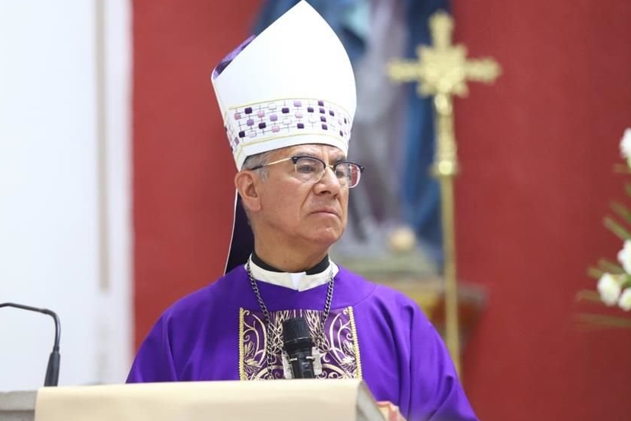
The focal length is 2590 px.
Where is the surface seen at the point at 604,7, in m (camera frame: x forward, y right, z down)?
(12.51, 1.39, -0.98)

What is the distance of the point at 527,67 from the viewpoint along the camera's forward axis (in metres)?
12.8

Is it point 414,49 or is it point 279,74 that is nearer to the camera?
point 279,74

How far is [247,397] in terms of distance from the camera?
190 inches

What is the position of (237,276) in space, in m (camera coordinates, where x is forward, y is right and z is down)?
(6.95, -0.21, 0.18)

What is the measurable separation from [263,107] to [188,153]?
6.47m

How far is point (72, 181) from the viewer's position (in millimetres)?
12850

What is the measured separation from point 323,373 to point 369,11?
666 cm

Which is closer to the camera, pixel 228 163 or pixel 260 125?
pixel 260 125

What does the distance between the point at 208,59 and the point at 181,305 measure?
6.55 m

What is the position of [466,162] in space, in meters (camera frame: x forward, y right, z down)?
(13.02, 0.76, -0.24)

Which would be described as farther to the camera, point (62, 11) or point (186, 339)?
point (62, 11)

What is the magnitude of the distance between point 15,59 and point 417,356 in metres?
5.90

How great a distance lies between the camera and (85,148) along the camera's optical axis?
13030 millimetres

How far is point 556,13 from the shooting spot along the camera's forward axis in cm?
1270

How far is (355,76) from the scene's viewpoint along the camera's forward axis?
12867 millimetres

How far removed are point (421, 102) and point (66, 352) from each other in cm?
214

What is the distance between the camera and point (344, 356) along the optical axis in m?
6.56

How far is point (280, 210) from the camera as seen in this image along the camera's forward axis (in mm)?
6566

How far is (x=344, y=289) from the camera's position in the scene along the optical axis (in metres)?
6.86

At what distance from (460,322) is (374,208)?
80 cm
